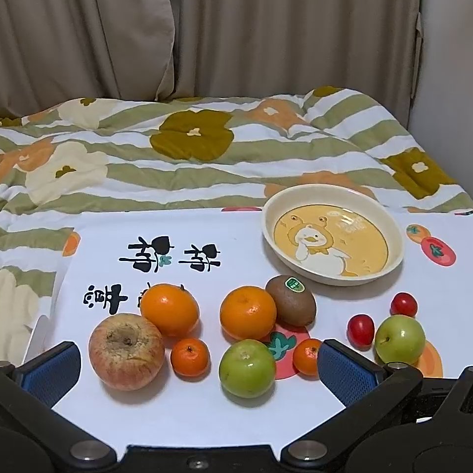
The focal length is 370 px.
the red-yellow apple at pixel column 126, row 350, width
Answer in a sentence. To grasp the red-yellow apple at pixel column 126, row 350, the gripper must open about 70 mm.
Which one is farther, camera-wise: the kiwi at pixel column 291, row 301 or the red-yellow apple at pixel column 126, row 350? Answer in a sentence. Between the kiwi at pixel column 291, row 301 and the red-yellow apple at pixel column 126, row 350, the greater distance from the camera belongs to the kiwi.
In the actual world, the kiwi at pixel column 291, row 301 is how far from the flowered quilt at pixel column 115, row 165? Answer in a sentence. The straight-line distance between the kiwi at pixel column 291, row 301 and the flowered quilt at pixel column 115, row 165 is 762 mm.
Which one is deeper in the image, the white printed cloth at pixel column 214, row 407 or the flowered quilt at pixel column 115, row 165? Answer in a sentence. Between the flowered quilt at pixel column 115, row 165 and the white printed cloth at pixel column 214, row 407, the one lying at greater depth is the flowered quilt.
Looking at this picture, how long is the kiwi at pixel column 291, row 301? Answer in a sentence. Physically, the kiwi at pixel column 291, row 301 is about 62 mm in length.
